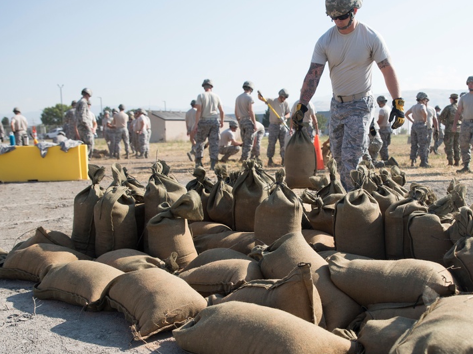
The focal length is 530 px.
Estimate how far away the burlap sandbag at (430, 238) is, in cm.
334.0
